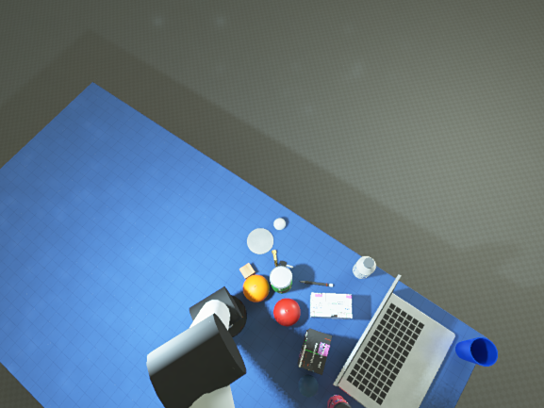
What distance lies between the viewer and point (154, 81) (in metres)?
2.322

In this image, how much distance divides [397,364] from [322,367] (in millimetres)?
276

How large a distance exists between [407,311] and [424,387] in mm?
208

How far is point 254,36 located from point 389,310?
205.5 cm

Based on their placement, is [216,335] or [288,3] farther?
[288,3]

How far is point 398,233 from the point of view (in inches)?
73.55

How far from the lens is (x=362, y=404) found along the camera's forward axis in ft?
3.231

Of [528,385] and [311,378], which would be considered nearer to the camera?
[311,378]

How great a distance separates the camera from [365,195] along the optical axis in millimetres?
1956

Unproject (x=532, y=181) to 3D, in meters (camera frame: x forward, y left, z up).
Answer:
(1.938, -1.424, 0.123)

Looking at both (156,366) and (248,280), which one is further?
(248,280)

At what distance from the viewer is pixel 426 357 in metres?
1.020

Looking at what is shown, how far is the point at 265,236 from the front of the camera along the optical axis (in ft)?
3.886

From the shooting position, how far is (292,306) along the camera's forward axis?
1.033 meters

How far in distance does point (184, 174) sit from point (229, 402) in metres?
0.919

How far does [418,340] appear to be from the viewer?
3.403ft

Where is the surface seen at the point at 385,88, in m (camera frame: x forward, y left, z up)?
(2.212, -0.706, 0.723)
